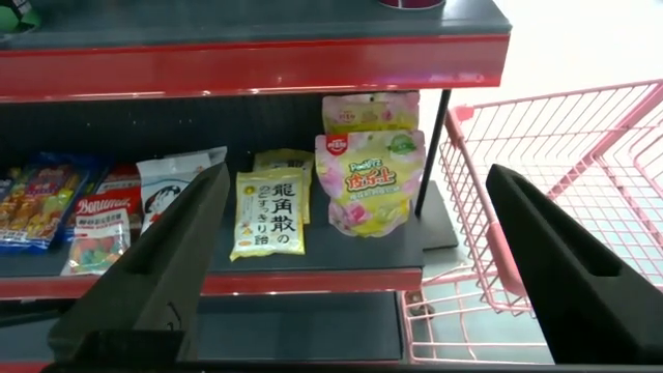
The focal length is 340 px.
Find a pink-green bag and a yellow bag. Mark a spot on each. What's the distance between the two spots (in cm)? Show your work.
Pink-green bag: at (370, 179), depth ≈ 54.0 cm
Yellow bag: at (268, 214), depth ≈ 63.0 cm
Difference in the image plane ≈ 18.6 cm
Depth difference = 63.0 - 54.0 = 9.0 cm
Total distance = √(difference in the image plane² + depth difference²) = √(18.6² + 9.0²) = 20.7 cm
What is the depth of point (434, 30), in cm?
26.2
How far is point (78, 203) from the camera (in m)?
0.651
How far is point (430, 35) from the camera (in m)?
0.262
